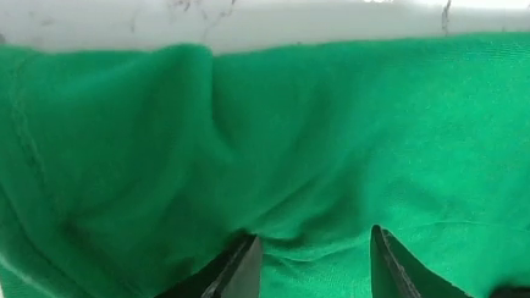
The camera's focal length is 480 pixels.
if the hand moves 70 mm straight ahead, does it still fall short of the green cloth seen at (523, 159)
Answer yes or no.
No.

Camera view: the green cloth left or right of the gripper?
right

